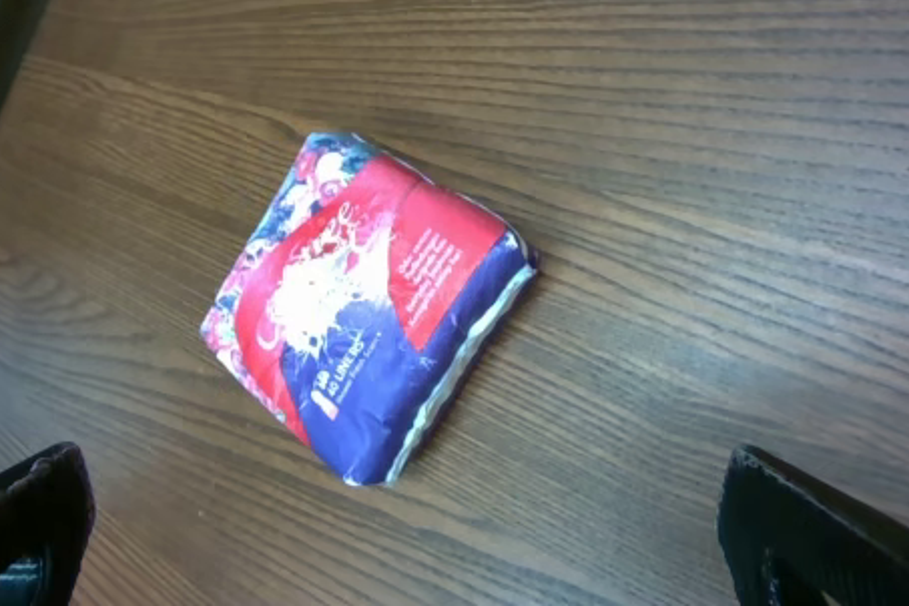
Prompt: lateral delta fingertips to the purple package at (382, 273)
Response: Left by 0.4 inches.

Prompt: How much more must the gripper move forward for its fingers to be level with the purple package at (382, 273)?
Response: Approximately 7.1 inches.

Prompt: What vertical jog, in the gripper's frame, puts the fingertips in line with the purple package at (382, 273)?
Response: Down by 2.3 inches.

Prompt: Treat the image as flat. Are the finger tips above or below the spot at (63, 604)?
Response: Above.

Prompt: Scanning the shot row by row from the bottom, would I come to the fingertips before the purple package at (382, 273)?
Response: Yes.

